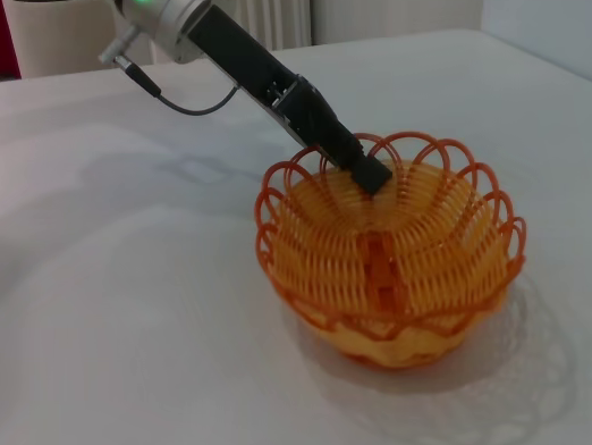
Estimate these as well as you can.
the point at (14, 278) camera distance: 38 centimeters
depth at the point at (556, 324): 32 centimeters
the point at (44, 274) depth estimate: 39 centimeters
